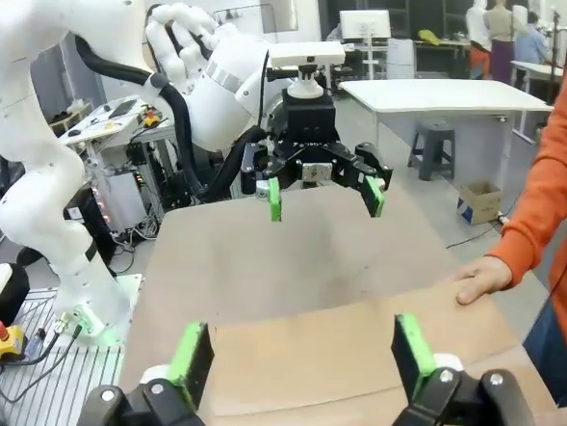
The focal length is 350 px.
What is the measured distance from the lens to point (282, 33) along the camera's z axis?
4836 millimetres

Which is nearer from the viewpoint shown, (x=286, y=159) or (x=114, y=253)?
(x=286, y=159)

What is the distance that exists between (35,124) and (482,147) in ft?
11.012

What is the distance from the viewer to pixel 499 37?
3.291 metres

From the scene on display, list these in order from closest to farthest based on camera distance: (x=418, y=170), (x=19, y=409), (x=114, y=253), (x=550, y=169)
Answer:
(x=550, y=169), (x=19, y=409), (x=114, y=253), (x=418, y=170)

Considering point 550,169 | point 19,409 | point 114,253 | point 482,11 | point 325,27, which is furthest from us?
point 325,27

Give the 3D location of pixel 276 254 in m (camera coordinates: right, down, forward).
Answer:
(-0.013, 0.079, 0.656)

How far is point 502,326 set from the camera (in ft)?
1.099

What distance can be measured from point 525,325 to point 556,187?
1.315 meters

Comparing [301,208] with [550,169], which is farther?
[301,208]

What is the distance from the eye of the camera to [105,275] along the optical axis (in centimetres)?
68.6

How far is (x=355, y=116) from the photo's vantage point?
11.890 ft

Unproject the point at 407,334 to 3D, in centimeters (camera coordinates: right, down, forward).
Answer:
(4.5, 4.4, 11.5)

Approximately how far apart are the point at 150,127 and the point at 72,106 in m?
2.471

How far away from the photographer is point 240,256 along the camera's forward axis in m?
0.661

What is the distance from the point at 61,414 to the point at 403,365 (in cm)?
70.1

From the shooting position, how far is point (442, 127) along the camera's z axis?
2350 mm

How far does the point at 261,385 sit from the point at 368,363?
0.369ft

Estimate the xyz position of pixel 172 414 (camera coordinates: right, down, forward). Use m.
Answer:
(-0.032, 0.057, 0.084)

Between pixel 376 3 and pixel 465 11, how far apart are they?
69.79 inches

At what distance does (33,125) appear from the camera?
48.3 centimetres

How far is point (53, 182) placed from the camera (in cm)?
54.6
